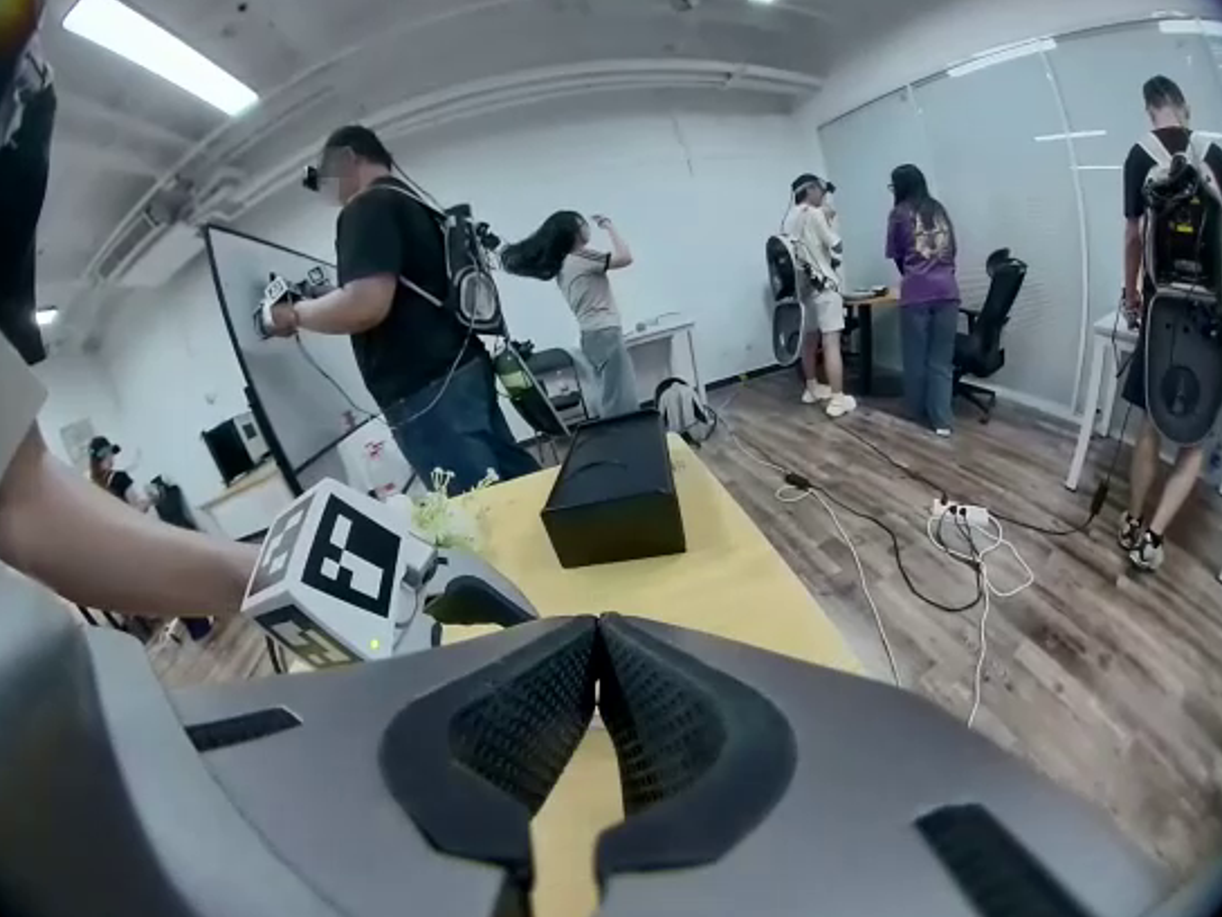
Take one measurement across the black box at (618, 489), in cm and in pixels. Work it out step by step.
Physical span ≈ 13.9 cm
Opposite edges: (546, 504), (671, 479)
Apparent span = √((671 - 546)² + (504 - 479)²) = 127 px
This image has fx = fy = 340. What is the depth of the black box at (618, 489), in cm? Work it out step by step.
Distance from the camera = focal length · physical span / apparent span = 340 · 13.9 / 127 = 37.2 cm
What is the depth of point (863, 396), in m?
2.430
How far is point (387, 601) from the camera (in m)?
0.156
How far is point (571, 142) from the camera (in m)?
2.499
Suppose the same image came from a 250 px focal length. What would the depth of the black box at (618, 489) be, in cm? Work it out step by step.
Distance from the camera = focal length · physical span / apparent span = 250 · 13.9 / 127 = 27.4 cm
